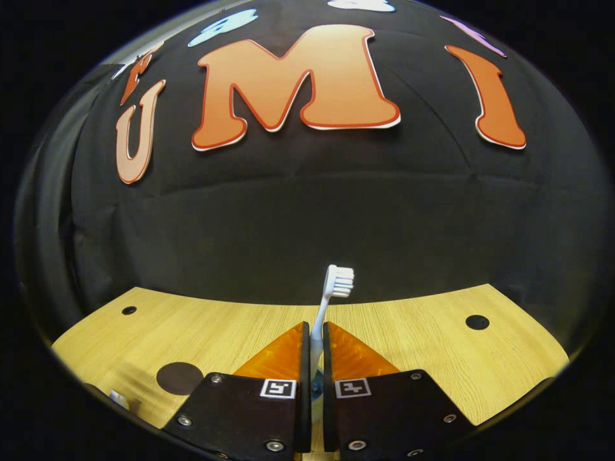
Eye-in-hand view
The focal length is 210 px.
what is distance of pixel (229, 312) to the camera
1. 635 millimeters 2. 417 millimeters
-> 2
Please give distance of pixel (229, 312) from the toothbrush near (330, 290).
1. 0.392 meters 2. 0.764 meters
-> 1
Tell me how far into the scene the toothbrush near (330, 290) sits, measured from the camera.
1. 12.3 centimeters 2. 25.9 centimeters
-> 1
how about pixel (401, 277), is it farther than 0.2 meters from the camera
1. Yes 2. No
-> 1
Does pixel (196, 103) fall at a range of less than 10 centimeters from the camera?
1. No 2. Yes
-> 1
